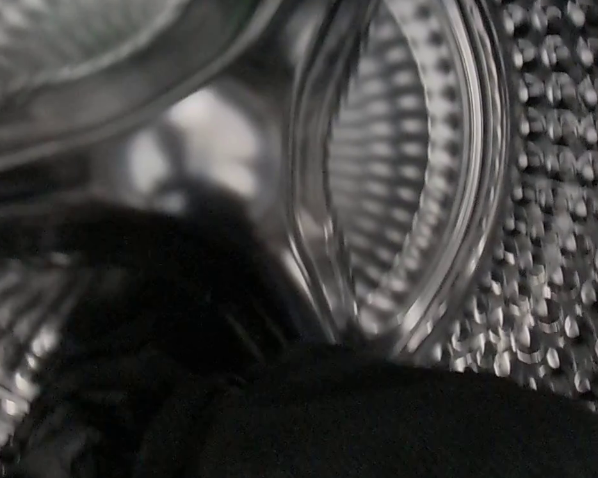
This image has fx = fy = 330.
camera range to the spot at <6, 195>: 14 cm
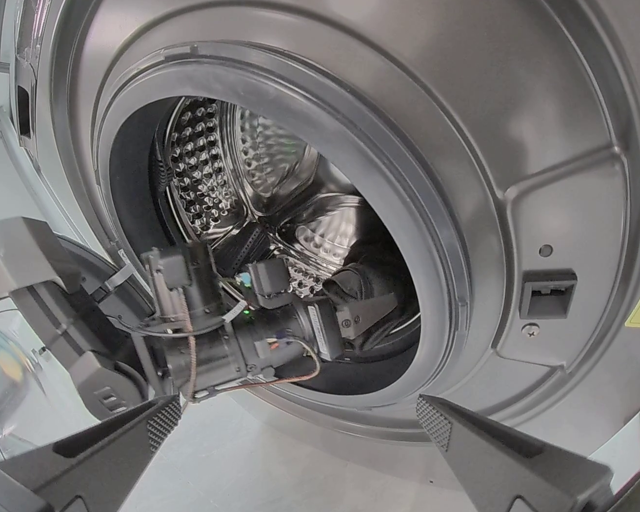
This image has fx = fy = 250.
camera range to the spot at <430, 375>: 14 cm
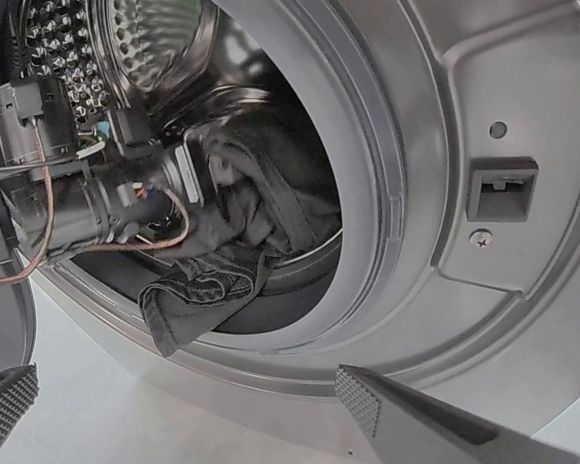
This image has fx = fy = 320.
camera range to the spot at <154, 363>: 40 cm
